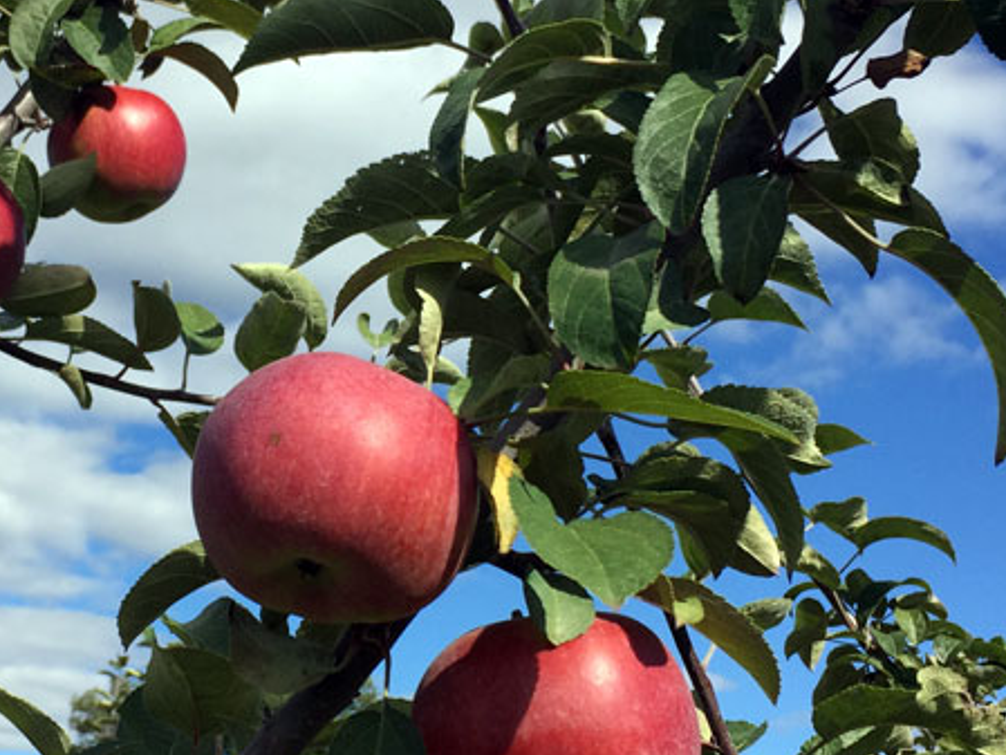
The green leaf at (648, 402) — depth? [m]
0.497 meters
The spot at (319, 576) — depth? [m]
0.517 meters
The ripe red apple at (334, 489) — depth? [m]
0.502 meters
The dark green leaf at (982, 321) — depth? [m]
0.589 meters
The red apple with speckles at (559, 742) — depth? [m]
0.541 meters
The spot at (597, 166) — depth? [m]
0.609 meters
